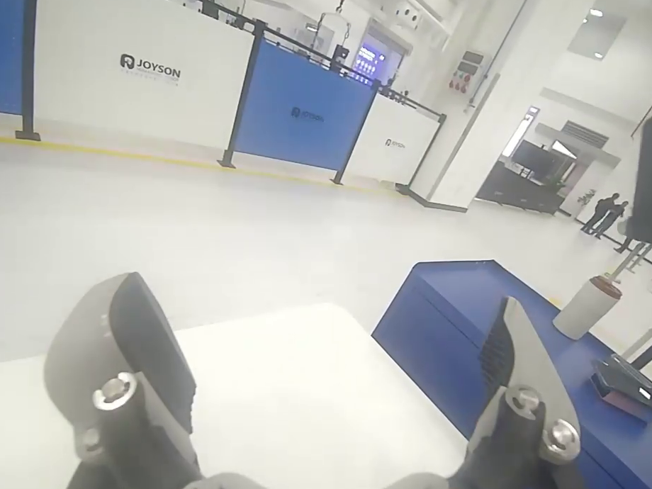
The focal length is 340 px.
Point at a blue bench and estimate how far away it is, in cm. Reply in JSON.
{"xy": [459, 306], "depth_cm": 70.9}
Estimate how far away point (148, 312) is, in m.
0.094
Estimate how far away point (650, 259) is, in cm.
496.9
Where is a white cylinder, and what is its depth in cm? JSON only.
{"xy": [589, 306], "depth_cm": 78.2}
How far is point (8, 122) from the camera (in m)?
2.110
